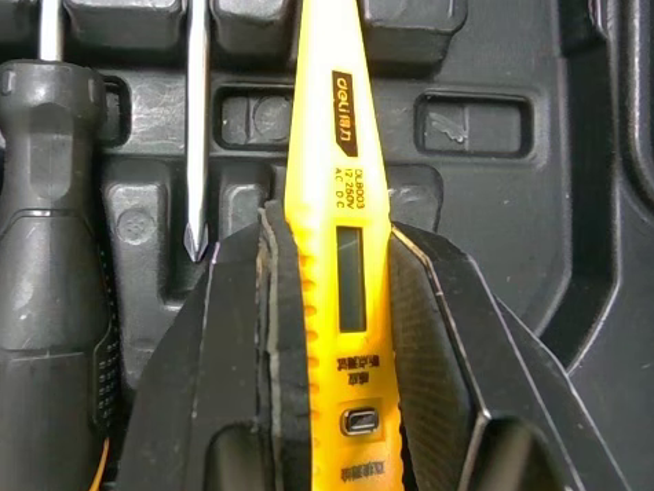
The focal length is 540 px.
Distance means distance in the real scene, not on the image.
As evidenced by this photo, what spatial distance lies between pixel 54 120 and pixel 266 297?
53mm

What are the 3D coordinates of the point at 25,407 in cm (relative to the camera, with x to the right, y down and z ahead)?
(-5.1, 2.7, 8.9)

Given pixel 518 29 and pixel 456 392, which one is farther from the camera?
pixel 518 29

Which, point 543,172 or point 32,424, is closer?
point 32,424

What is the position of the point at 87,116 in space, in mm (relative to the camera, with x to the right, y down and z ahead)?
(-44, -24, 95)

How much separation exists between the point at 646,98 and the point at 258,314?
9.1 cm

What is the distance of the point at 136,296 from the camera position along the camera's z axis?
3.93 inches

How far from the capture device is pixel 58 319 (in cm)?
9.1

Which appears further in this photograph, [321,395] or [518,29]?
[518,29]

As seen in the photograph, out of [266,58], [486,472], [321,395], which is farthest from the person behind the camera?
[266,58]

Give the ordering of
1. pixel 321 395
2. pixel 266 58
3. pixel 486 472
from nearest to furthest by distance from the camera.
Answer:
pixel 486 472 < pixel 321 395 < pixel 266 58

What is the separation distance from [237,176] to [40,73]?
0.129 feet

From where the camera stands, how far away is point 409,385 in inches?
3.25

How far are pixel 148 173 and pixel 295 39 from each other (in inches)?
1.55

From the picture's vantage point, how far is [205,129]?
0.348 feet

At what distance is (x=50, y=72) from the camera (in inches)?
3.58

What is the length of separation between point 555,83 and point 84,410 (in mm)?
120

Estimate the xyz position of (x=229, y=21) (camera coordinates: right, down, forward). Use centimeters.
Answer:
(-1.8, -4.2, 9.8)

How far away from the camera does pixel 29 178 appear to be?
0.301 feet

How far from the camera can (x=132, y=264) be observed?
9.9 cm

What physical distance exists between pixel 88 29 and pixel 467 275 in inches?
3.20

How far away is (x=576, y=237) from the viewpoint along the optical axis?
0.12 metres

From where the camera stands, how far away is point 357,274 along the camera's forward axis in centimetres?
9.0
